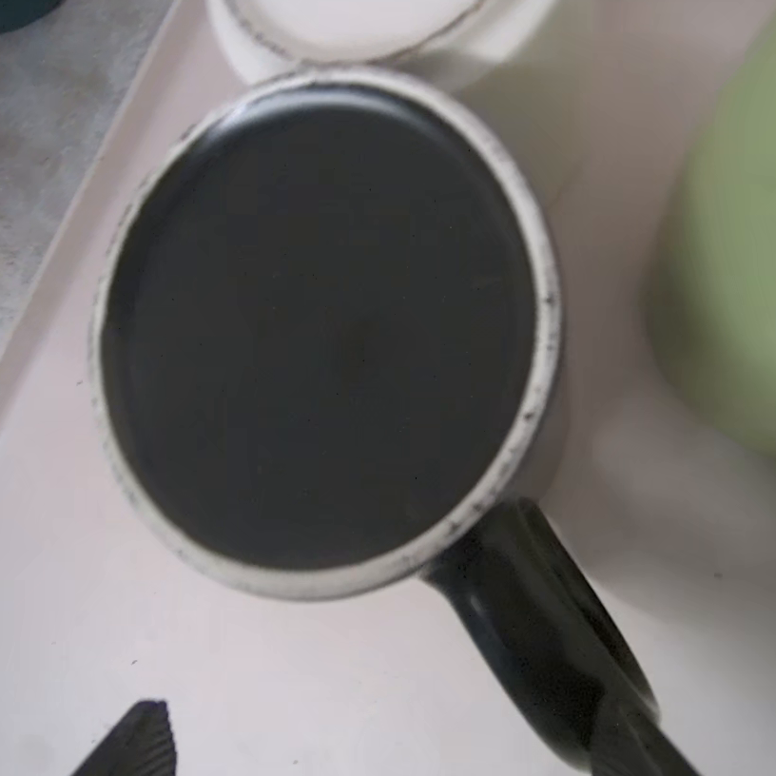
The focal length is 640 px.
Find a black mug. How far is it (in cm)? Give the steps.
Location: (324, 346)
Opposite edges: (125, 490), (558, 393)
Size in pixels = √((558 - 125)² + (490 - 393)²) = 444 px
Actual size ≈ 7.0 cm
Depth = focal length · actual size / size in pixels = 640 · 7.0 / 444 = 10.1 cm
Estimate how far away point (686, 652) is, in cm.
16.2
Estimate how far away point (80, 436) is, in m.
0.227
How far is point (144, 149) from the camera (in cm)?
23.2
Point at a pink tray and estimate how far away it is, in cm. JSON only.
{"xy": [368, 774], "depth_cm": 18.1}
